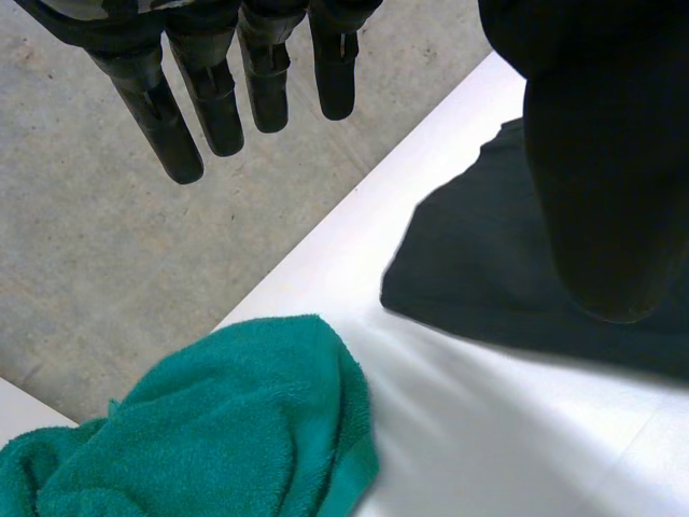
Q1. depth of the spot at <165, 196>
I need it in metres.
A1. ~0.587 m

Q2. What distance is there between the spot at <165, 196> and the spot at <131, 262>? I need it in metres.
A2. ~0.103 m

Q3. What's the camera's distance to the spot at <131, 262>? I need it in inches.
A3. ~23.1 in

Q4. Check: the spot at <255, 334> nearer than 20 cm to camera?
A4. no

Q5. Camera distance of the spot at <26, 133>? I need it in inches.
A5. ~20.3 in

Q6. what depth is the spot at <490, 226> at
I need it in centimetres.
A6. ~32.2 cm

